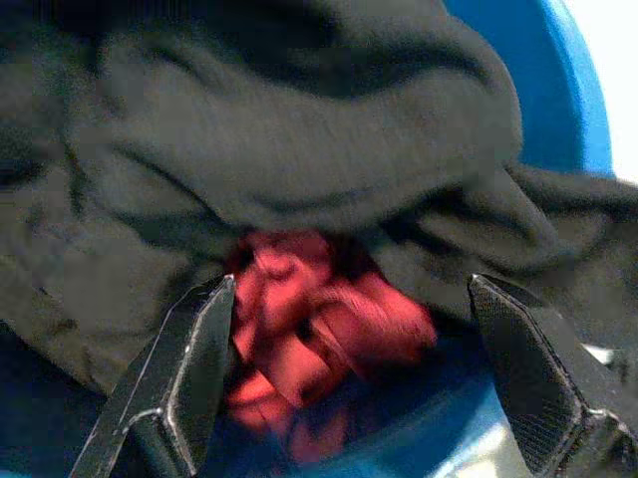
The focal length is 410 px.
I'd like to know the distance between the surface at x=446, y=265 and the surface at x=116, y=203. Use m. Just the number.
0.097
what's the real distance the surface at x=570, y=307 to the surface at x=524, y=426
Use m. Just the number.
0.051
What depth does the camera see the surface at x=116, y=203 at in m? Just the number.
0.108
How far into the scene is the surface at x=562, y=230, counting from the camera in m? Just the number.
0.117
